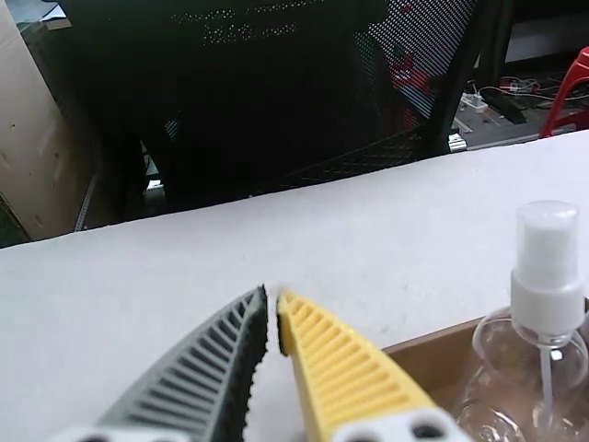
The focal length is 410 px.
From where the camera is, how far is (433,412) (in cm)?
8.1

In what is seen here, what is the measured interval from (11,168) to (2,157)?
0.046 metres

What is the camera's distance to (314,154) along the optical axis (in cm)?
66.9

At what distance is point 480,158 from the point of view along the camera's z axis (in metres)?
0.461

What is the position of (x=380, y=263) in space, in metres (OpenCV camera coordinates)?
(0.073, 0.036, 0.357)

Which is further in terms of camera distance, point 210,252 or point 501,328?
point 210,252

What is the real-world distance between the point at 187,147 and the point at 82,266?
29.3cm

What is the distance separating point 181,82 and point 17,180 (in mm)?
1062

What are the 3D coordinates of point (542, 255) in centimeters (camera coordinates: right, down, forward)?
(8.6, 1.2, 14.6)

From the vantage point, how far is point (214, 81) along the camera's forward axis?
0.545m

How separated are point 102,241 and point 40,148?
1291mm

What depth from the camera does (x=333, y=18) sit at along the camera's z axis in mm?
492

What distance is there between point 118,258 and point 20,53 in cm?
144.5

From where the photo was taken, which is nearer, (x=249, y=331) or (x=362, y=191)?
(x=249, y=331)

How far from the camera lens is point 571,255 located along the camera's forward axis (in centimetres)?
14.5

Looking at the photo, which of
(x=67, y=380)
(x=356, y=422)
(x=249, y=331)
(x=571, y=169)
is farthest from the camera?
(x=571, y=169)

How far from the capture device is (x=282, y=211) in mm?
431

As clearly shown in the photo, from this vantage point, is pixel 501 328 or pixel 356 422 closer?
pixel 356 422

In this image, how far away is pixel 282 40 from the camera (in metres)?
0.511

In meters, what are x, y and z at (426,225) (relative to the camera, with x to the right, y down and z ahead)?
(0.122, 0.003, 0.389)

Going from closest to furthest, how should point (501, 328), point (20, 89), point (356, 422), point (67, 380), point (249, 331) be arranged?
point (356, 422) → point (249, 331) → point (501, 328) → point (67, 380) → point (20, 89)

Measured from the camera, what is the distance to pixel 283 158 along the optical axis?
2.172 ft

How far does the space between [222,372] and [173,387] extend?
0.011 metres
